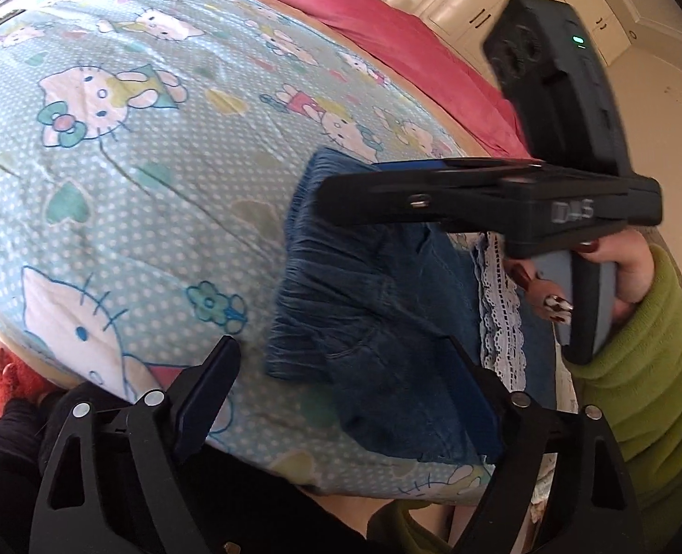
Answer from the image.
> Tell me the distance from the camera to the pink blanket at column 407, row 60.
56 centimeters
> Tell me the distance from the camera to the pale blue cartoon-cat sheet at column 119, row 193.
10 centimeters
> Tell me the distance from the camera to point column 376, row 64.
51 centimeters
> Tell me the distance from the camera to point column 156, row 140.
12 centimeters
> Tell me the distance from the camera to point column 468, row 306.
21 centimeters
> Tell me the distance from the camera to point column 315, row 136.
22 centimeters
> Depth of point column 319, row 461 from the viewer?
12 centimeters
